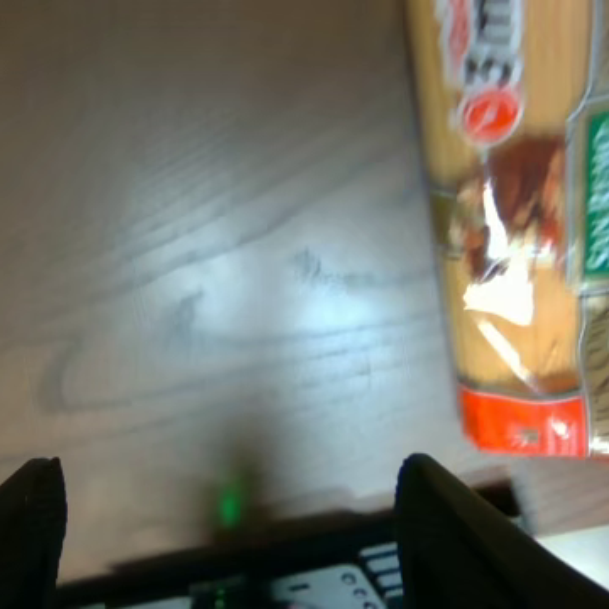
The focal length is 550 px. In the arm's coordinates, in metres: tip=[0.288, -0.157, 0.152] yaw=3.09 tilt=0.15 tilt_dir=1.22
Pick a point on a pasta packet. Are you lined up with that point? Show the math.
Pasta packet: at (554, 78)
Where the gripper would land: (255, 174)
Error right in the image ≈ 0.094 m
Error up in the image ≈ 0.048 m
Image right, in the arm's axes = (cos(yaw), sin(yaw)) = (cos(3.09), sin(3.09)) = (-0.999, 0.052)
Image up, in the arm's axes = (-sin(yaw), cos(yaw)) = (-0.052, -0.999)
Move = error right × image right + error up × image up = 0.094 × (-0.999, 0.052) + 0.048 × (-0.052, -0.999) = (-0.096, -0.043) m
Goal = tip + move = (0.288, -0.157) + (-0.096, -0.043) = (0.192, -0.200) m
Length of the move = √((-0.096)² + (-0.043)²) = 0.105 m
Lined up (within 0.02 m)? 0.105 ≥ 0.02, so no
